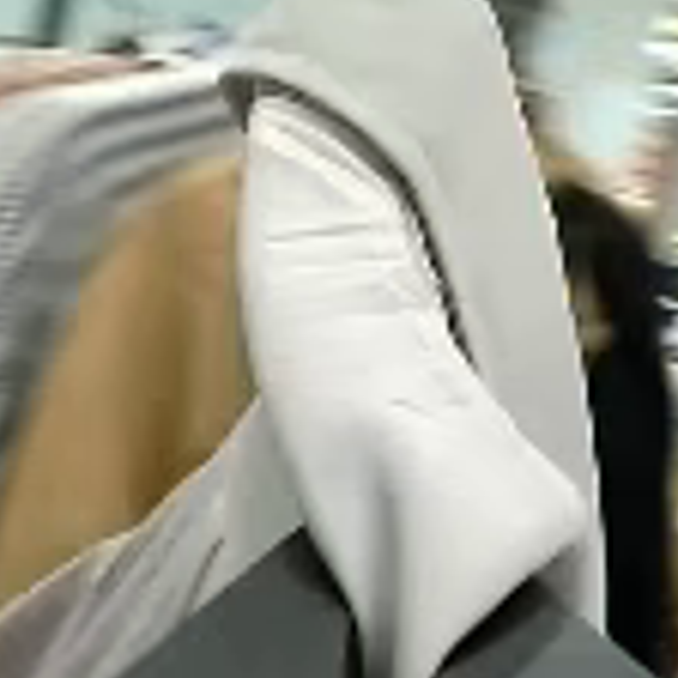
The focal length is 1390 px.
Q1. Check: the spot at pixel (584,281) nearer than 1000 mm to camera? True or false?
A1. true

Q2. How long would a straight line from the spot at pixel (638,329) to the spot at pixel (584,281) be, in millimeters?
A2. 53 mm

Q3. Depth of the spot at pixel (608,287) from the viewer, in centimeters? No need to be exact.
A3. 82 cm

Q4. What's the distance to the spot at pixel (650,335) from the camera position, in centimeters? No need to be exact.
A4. 85 cm

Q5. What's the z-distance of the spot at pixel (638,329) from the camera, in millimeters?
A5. 843 mm

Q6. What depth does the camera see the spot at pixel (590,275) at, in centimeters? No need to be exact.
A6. 82 cm

